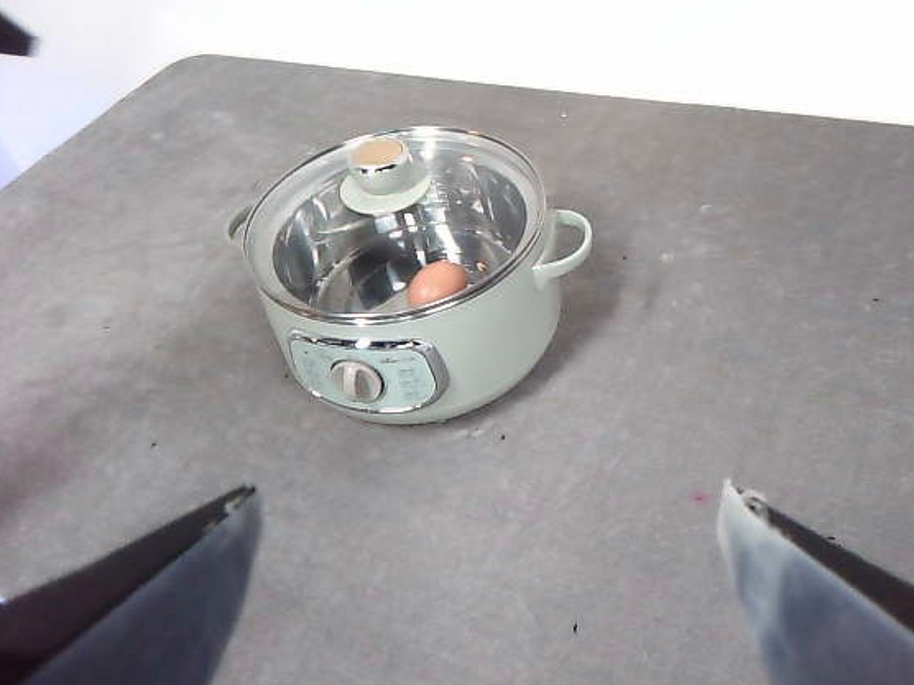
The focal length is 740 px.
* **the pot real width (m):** 0.24
